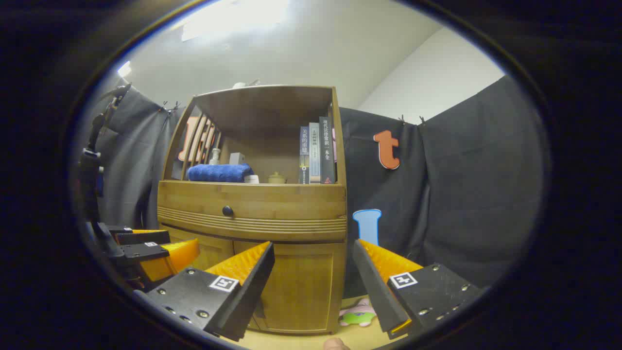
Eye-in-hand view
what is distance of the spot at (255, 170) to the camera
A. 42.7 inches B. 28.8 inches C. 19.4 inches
B
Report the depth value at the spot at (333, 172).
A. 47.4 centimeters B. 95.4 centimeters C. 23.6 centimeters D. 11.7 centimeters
A
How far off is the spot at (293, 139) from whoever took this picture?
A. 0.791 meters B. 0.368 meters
A
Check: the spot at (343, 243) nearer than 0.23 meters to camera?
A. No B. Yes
A
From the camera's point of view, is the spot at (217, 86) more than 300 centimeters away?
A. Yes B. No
B
